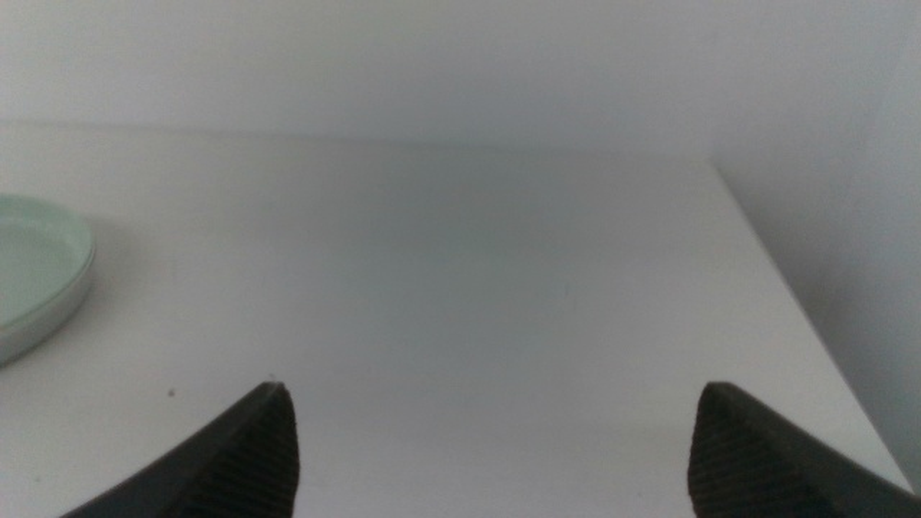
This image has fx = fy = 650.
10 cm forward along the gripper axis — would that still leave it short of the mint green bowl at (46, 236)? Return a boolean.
true

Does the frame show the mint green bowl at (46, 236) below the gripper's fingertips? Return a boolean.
false

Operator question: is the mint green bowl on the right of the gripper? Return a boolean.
false

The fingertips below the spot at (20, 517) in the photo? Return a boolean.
false

